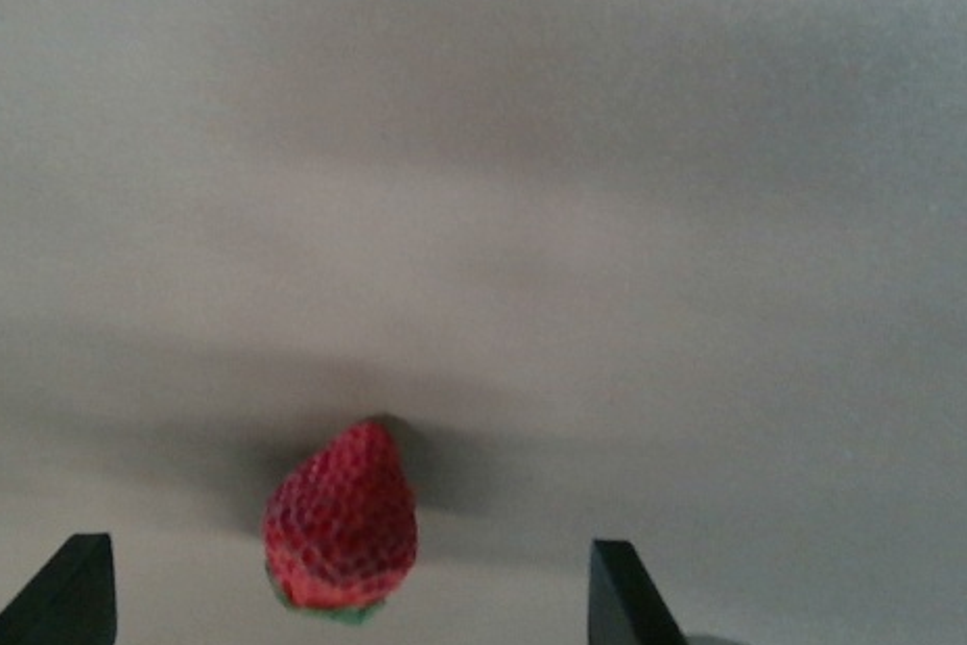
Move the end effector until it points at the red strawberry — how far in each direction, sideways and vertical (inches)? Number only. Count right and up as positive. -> -0.1, 0.4
